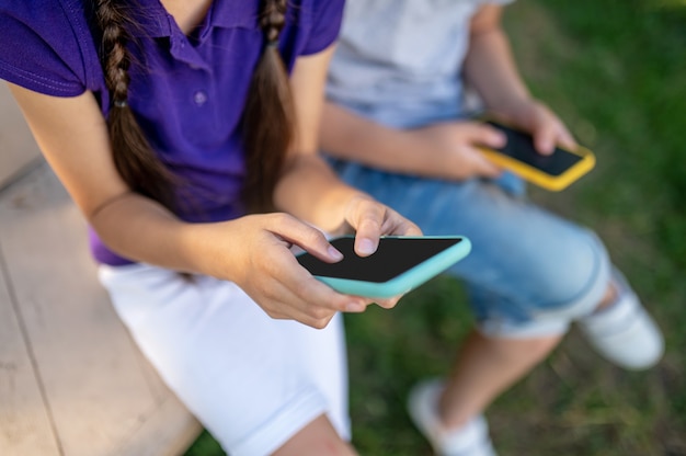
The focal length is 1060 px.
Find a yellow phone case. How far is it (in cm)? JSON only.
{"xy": [541, 174], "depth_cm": 102.4}
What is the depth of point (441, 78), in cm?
111.7
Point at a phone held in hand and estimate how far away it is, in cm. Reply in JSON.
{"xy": [387, 264], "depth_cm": 71.1}
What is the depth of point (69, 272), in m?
0.958
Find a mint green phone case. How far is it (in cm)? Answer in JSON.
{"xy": [407, 275], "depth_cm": 68.4}
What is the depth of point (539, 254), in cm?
101.3
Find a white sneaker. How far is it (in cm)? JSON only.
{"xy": [625, 331], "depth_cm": 111.3}
